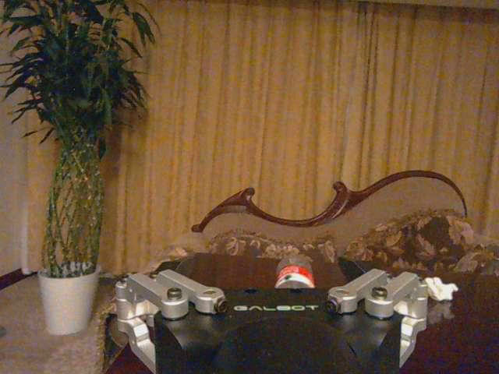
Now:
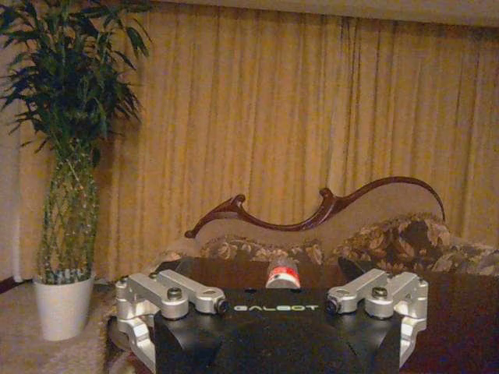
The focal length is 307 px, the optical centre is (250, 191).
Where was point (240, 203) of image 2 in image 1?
[249, 197]
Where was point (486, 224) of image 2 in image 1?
out of view
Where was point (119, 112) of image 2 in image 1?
[125, 102]
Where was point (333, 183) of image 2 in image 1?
[347, 177]
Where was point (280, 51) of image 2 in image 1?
[292, 39]
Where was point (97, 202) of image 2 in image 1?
[102, 194]
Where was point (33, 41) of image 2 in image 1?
[38, 27]
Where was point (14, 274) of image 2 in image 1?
[22, 266]
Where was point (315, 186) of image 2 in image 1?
[328, 180]
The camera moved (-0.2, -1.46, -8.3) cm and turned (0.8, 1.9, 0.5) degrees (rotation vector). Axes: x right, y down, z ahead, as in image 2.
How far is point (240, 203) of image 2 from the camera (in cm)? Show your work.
In image 1: (249, 197)
Lens distortion: small
With the camera's turn undone = (249, 197) rotated by (-0.8, -1.9, -0.5) degrees = (239, 201)
Disparity in y = 201 - 203 = -2 px, too small to triangulate
Depth ≈ 197.1 cm
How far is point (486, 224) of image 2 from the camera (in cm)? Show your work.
In image 1: out of view, so can't triangulate
Depth ≈ 254.9 cm
